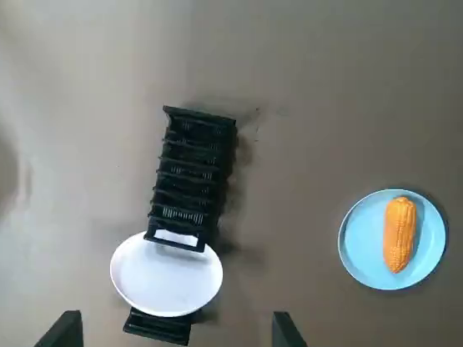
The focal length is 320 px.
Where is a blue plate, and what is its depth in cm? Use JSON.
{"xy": [359, 243], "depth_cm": 60.0}
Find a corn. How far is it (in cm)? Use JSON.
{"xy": [400, 212], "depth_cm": 55.2}
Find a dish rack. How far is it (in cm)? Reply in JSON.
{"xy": [197, 158], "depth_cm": 56.7}
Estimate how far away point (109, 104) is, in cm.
60.4
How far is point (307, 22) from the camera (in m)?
0.558
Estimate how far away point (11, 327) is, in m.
0.685
